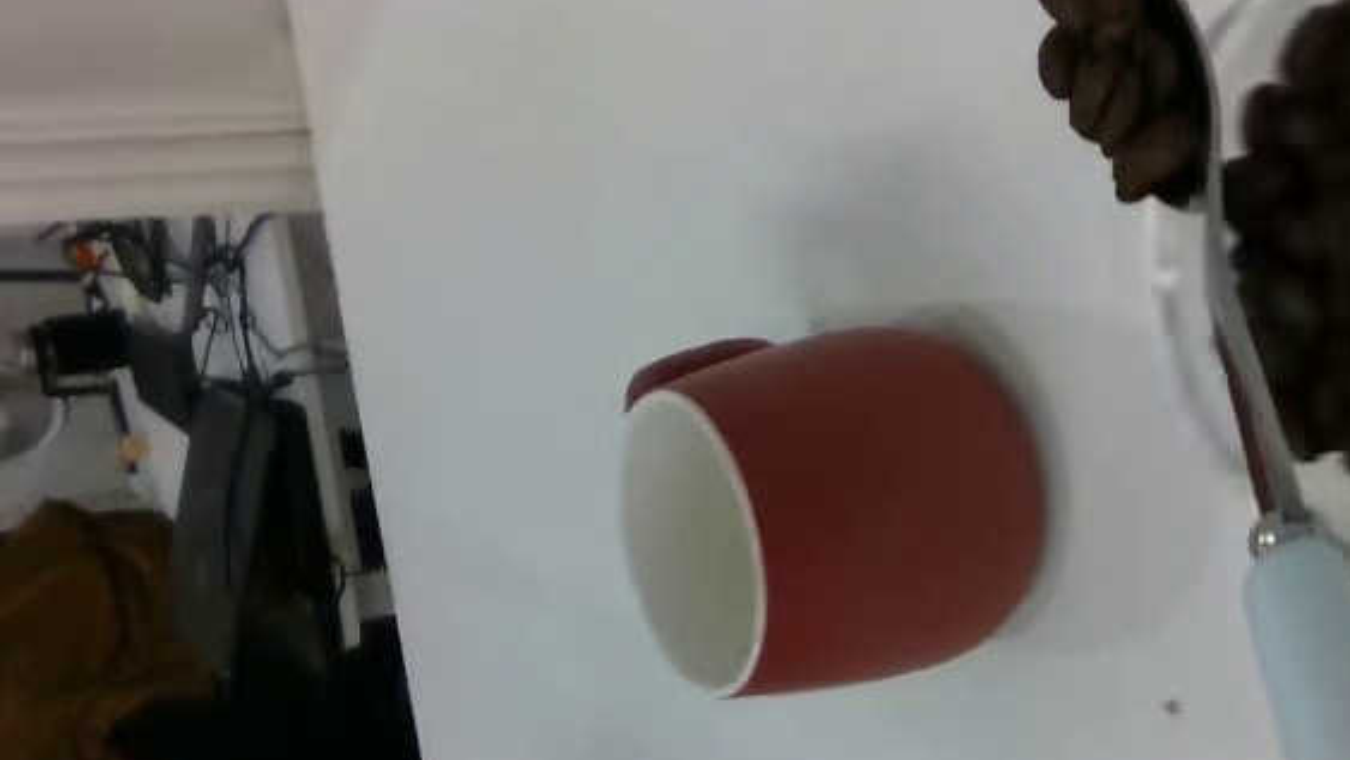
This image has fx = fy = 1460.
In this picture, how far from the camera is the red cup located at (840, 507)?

about 13.3 inches

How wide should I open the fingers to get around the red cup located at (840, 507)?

about 4.4 inches

